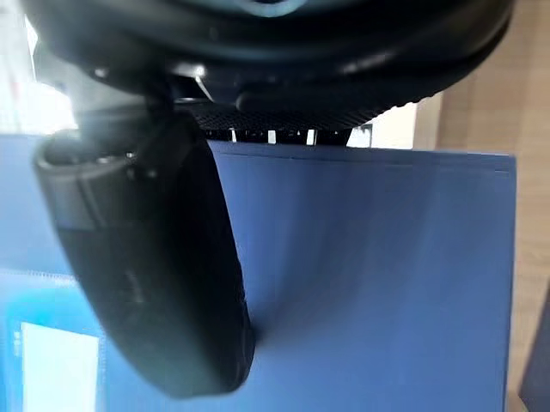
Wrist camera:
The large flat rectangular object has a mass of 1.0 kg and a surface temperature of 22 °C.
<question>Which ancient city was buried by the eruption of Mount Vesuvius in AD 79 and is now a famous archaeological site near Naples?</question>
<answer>The ancient city of Pompeii was buried by that eruption.</answer>
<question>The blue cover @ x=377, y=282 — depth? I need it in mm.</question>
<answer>Maybe 91 mm.</answer>
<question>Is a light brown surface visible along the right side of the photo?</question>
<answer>Yes, it is visible.</answer>
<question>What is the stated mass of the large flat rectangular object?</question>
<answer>The stated mass of the object is 1.0 kg.</answer>
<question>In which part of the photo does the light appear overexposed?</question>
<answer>The light appears overexposed towards the upper left of the photo.</answer>
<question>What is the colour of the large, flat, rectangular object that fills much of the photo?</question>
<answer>The large, flat, rectangular object is blue.</answer>
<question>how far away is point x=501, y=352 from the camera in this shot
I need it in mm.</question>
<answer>Estimated at 90 mm.</answer>
